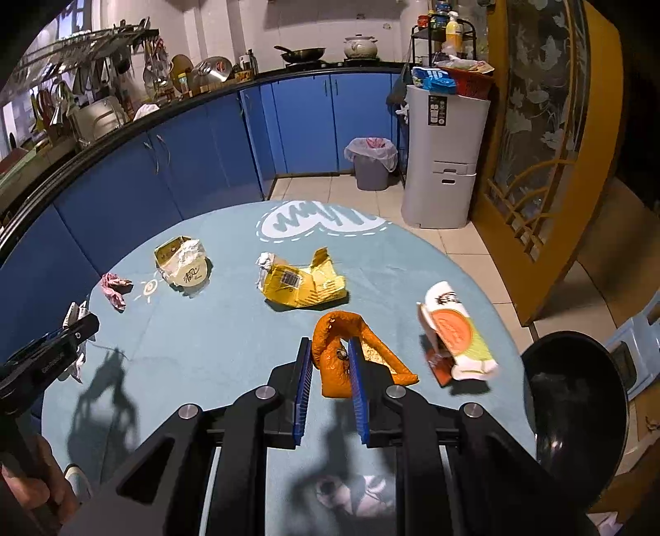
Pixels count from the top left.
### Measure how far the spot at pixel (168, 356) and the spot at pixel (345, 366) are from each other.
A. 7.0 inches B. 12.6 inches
A. 7.0 inches

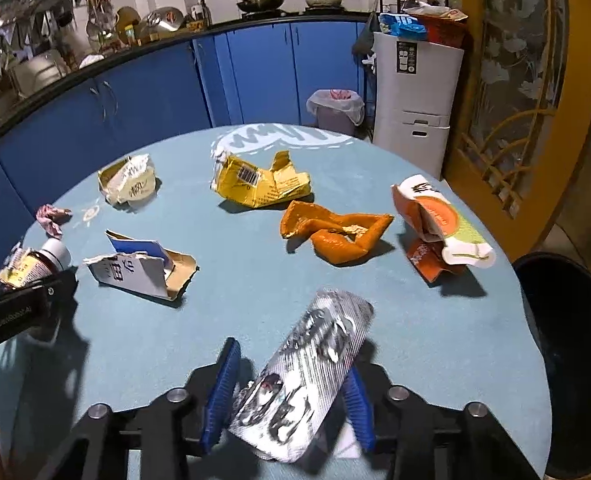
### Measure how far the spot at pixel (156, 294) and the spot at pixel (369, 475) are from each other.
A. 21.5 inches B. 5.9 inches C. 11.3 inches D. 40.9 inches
B. 5.9 inches

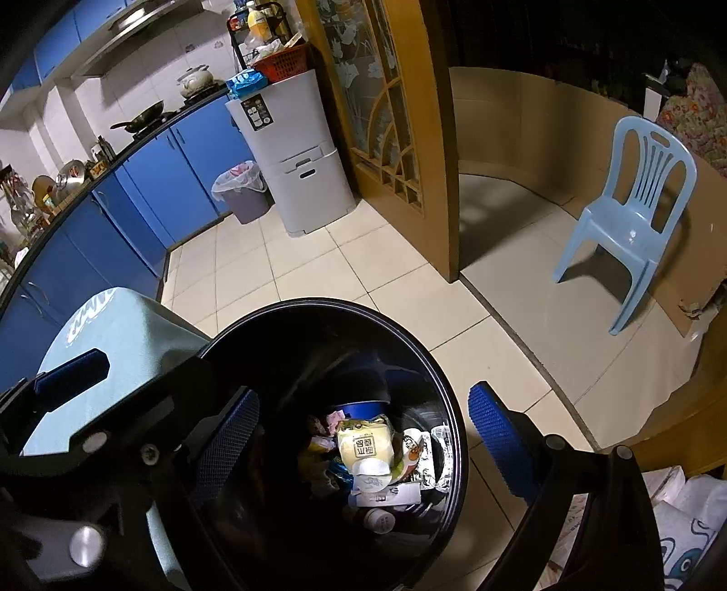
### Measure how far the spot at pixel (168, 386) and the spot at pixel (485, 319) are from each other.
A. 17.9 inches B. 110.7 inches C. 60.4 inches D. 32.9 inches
D. 32.9 inches

